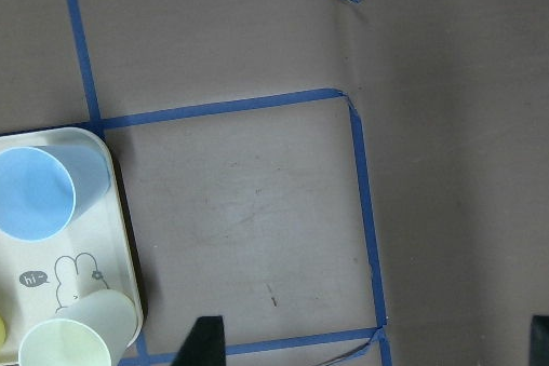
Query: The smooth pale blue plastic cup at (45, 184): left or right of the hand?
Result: Left
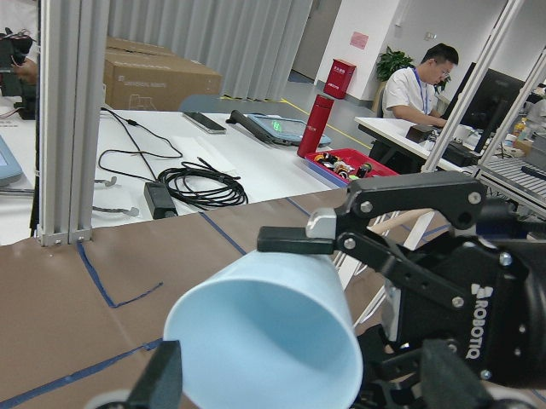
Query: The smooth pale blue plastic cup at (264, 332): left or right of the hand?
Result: Left
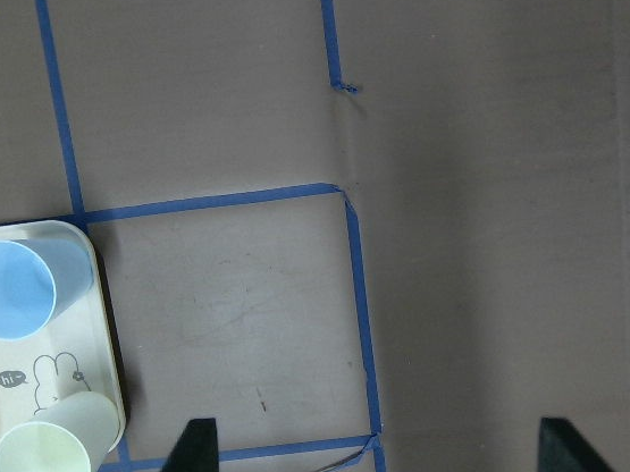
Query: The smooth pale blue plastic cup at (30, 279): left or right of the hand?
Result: Left
